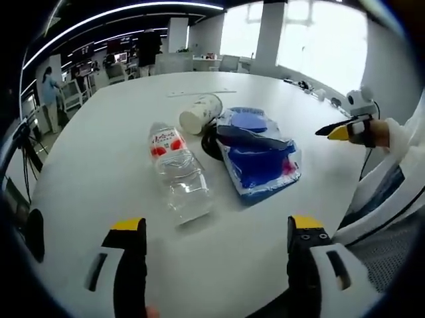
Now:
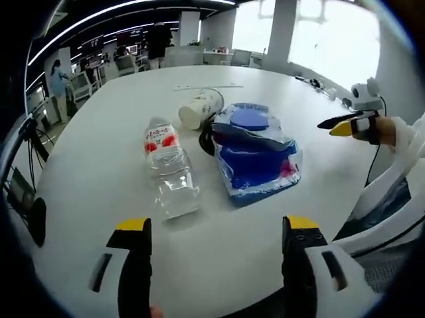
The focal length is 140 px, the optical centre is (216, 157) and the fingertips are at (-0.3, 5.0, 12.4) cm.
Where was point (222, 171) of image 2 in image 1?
[232, 172]
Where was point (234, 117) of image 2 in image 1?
[234, 121]
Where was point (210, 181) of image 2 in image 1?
[218, 183]
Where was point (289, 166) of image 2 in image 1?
[289, 164]
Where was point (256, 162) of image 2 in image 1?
[261, 161]
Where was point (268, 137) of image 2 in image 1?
[271, 137]
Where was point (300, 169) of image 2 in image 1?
[300, 166]
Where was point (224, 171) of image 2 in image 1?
[234, 171]
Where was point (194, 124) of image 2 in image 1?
[195, 128]
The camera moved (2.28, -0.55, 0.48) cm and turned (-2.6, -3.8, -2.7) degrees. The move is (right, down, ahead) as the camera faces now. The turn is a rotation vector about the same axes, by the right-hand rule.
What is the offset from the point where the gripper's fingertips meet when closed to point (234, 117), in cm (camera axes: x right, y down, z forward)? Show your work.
Match in image 1: (234, 121)
Lens distortion: small
Corrected for the turn = (234, 121) rotated by (2.6, 3.8, 2.7) degrees = (246, 115)
Shift in x = 246 - 234 = 12 px
Pixels from centre = 246 - 216 = 30 px
Depth = (focal length * move right - pixels from centre * move ahead) / shift = (140 * 2.28 - 30 * 0.48) / 12 = (319.2 - 14.4) / 12 = 304.8 / 12 = 25.4 cm
Right of the camera ≈ 3.4 cm
Down from the camera ≈ -7.5 cm
Offset = (right, down, depth) - fingertips = (3.4, -7.5, 25.4) - (-0.3, 5.0, 12.4) = (3.7, -12.5, 13.0) cm
Is that point where the fingertips would close? no
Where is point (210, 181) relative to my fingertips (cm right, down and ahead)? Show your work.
Match in image 1: (218, 183)
Lens distortion: small
Corrected for the turn = (218, 183) rotated by (2.6, 3.8, 2.7) degrees = (226, 177)
Shift in x = 226 - 210 = 16 px
Pixels from centre = 226 - 216 = 10 px
Depth = (focal length * move right - pixels from centre * move ahead) / shift = (140 * 2.28 - 10 * 0.48) / 16 = (319.2 - 4.8) / 16 = 314.4 / 16 = 19.6 cm
Right of the camera = (x - centre x) * depth / focal length = (210 - 216) * 19.6 / 140 = -0.8 cm
Down from the camera = (y - centre y) * depth / focal length = (181 - 157) * 19.6 / 140 = 3.4 cm
Offset = (right, down, depth) - fingertips = (-0.8, 3.4, 19.6) - (-0.3, 5.0, 12.4) = (-0.5, -1.6, 7.2) cm
Is that point where the fingertips would close? no
